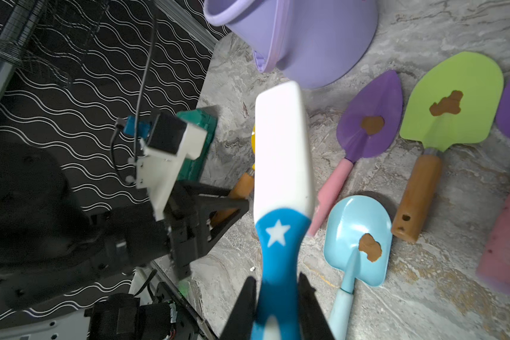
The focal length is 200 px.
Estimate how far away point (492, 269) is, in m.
0.14
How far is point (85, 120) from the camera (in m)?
0.53
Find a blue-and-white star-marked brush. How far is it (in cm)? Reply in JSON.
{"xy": [284, 195], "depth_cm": 10.2}
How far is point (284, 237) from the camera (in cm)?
9.1
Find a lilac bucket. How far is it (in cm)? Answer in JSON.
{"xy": [310, 39], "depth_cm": 24.1}
